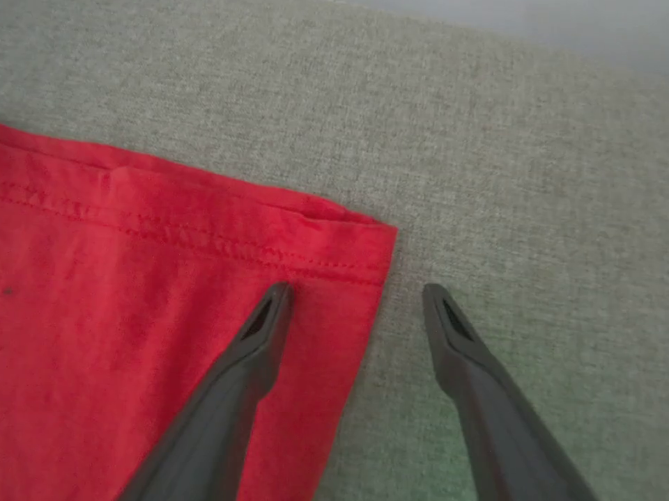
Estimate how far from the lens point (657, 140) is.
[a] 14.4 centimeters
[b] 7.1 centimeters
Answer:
[a] 14.4 centimeters
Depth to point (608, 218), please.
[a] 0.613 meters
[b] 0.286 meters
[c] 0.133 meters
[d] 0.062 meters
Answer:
[c] 0.133 meters
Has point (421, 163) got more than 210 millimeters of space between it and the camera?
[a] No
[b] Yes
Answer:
[a] No
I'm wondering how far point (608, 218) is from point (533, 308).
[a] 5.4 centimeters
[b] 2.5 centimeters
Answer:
[a] 5.4 centimeters
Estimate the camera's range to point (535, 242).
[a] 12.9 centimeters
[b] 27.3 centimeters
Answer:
[a] 12.9 centimeters
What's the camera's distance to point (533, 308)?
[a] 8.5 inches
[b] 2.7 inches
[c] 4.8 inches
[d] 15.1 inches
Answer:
[c] 4.8 inches
